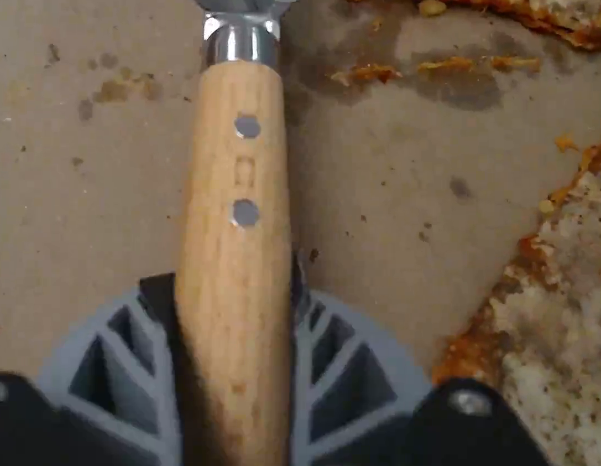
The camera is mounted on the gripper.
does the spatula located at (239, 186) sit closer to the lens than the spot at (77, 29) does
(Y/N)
Y.
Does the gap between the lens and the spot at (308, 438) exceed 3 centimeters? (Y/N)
Y.
